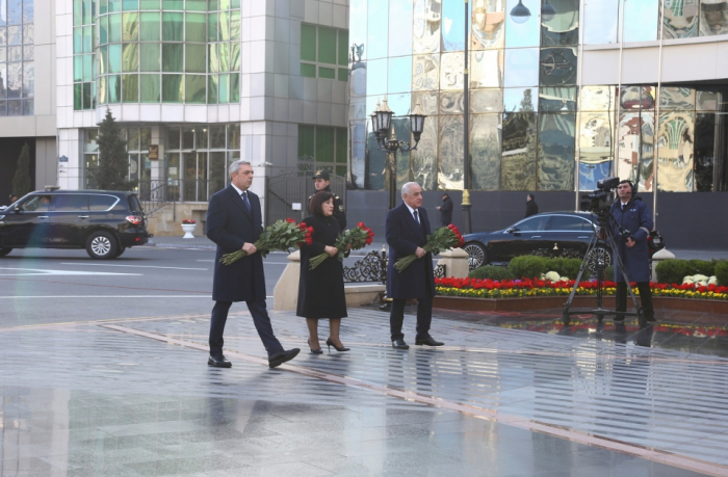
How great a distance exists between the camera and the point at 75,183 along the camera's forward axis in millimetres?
47875

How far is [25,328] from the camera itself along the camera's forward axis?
10898mm

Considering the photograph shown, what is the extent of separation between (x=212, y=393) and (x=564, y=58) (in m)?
28.2

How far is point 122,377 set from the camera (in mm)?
7781

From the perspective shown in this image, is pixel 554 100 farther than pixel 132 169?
No

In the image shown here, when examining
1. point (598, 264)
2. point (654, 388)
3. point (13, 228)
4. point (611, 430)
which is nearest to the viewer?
point (611, 430)

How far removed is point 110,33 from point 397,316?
118 feet

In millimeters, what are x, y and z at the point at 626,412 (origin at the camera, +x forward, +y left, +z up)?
(6824, -1861, -1231)

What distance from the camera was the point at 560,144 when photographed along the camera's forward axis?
109ft

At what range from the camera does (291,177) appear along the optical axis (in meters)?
42.1

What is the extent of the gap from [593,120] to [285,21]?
15.8 metres

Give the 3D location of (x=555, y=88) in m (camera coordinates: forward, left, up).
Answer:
(33.25, -6.62, 5.17)

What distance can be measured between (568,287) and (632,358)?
17.1 ft

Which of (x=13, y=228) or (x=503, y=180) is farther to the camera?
(x=503, y=180)

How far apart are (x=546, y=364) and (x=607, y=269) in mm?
6496

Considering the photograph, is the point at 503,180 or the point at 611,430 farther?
the point at 503,180

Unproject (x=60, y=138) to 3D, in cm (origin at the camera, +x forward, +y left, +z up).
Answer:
(4844, 1525, 502)

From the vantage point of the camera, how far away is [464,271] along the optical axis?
1515 cm

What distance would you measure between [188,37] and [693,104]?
2188 centimetres

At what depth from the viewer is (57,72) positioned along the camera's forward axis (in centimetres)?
4838

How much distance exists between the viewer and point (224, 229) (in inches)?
334

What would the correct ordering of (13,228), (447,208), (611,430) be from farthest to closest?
(447,208) > (13,228) > (611,430)

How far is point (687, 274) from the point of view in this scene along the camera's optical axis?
581 inches
